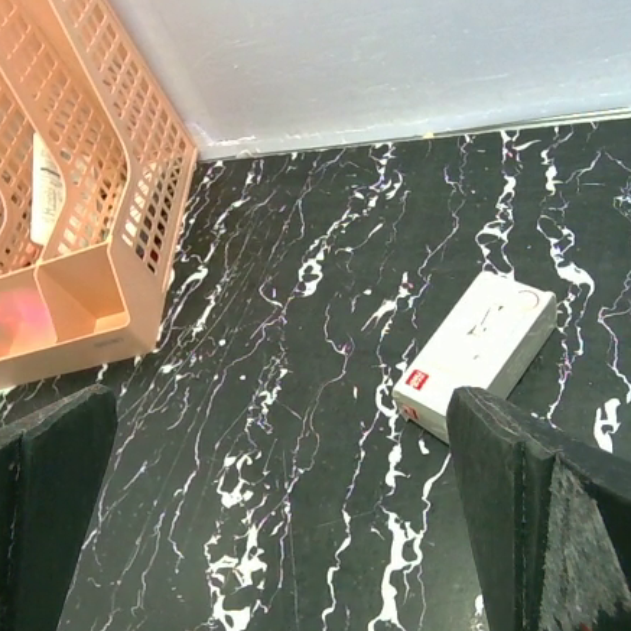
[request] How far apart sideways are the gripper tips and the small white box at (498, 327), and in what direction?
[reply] right by 13.2 cm
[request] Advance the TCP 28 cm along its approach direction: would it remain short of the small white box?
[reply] no
